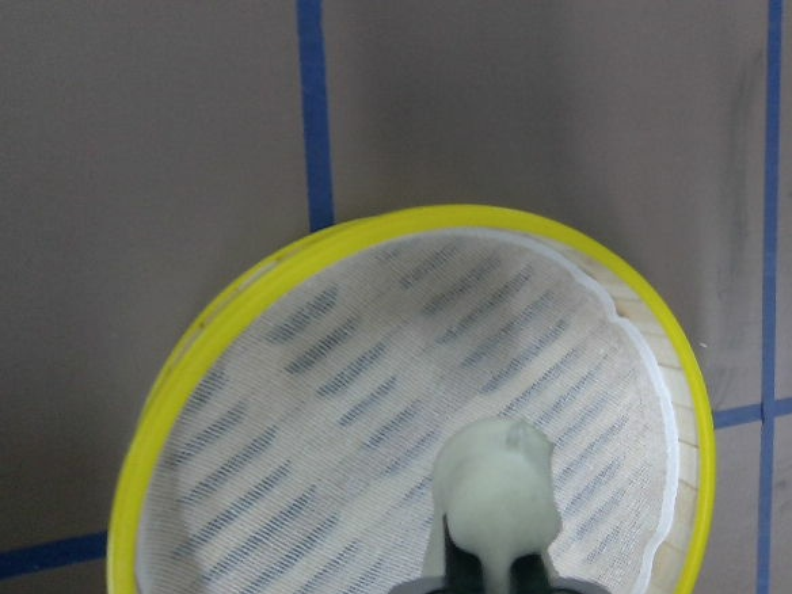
Q: Should the arm shift up or down, in the image from its camera, to be aimed at the cream-white bun near 494,491? Reply in plain English.
A: Up.
